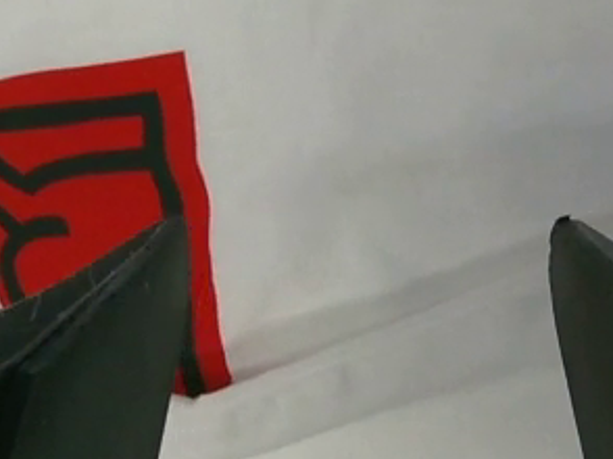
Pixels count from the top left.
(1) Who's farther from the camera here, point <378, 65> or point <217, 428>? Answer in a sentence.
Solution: Checking point <378, 65> against point <217, 428>, the farther from the camera turns out to be point <217, 428>.
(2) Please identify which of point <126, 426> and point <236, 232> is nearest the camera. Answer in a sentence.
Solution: Of point <126, 426> and point <236, 232>, the camera is closer to point <126, 426>.
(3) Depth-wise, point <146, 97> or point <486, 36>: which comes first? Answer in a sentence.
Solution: Of point <146, 97> and point <486, 36>, nearest the camera position is point <486, 36>.
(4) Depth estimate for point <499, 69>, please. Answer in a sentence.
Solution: From where the picture was taken, point <499, 69> is about 20 cm away.
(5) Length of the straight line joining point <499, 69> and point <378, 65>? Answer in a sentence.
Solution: A string stretched from point <499, 69> to point <378, 65> would measure 3 cm.
